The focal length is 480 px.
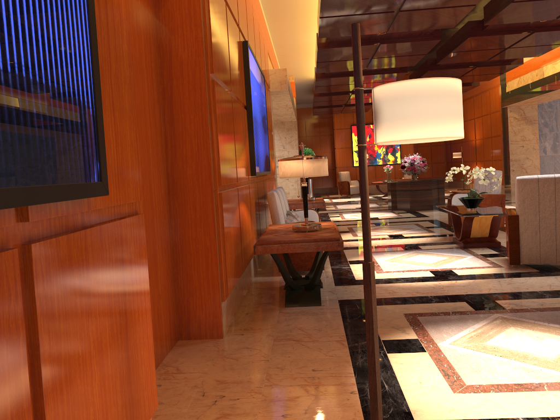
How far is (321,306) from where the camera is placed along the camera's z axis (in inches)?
162

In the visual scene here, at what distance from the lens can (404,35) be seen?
8429 mm

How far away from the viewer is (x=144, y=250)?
1826 millimetres

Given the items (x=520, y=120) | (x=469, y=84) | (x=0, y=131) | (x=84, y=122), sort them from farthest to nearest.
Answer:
(x=520, y=120), (x=469, y=84), (x=84, y=122), (x=0, y=131)

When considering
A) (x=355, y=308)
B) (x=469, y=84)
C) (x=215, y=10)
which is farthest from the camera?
(x=469, y=84)

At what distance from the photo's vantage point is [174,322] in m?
3.41

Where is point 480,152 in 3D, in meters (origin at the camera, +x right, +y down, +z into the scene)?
(7.33, -1.38, 17.66)

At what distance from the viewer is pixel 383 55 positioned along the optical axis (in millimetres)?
9421

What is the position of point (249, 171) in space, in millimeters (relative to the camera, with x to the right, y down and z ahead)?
(-324, -205, 5170)

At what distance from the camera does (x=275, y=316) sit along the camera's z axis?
389 cm

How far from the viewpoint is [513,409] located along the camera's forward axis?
2243 millimetres

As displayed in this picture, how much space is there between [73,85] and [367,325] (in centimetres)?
121

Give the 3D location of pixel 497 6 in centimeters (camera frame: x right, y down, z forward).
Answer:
(322, -272, 717)

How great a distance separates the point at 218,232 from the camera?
3.46 m

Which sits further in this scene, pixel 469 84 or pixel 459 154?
pixel 459 154

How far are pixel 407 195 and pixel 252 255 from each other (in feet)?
25.0

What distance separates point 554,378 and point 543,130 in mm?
14805

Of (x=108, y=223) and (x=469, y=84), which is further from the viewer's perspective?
(x=469, y=84)

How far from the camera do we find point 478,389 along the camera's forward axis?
2459 mm

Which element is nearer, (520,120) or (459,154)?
(520,120)

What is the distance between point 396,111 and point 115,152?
0.93 metres

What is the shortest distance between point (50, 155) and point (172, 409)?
5.90ft

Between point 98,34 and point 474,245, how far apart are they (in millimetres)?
5871
